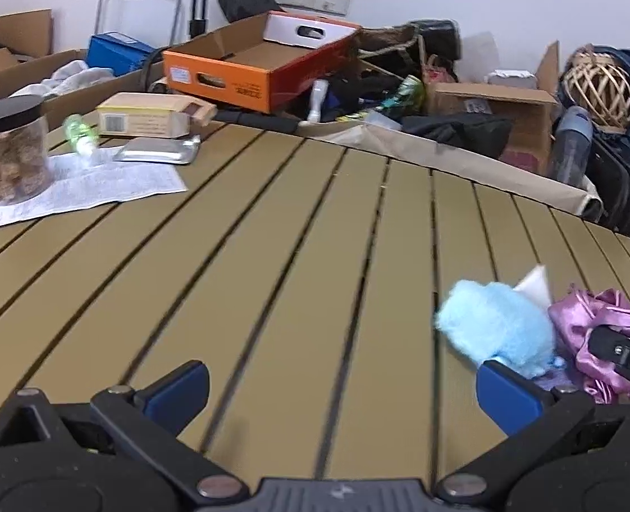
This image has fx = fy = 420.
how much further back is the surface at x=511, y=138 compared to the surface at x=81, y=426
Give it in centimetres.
57.1
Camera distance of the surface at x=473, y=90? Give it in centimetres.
60.7
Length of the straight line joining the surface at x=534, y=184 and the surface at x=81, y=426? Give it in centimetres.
62.2
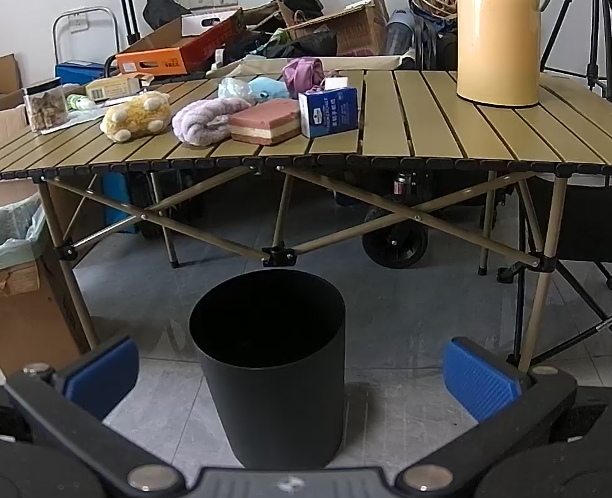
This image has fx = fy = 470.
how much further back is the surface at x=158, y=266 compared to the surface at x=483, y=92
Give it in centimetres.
60.4
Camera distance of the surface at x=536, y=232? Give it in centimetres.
66.2
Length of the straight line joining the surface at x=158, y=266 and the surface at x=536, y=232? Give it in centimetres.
98.2
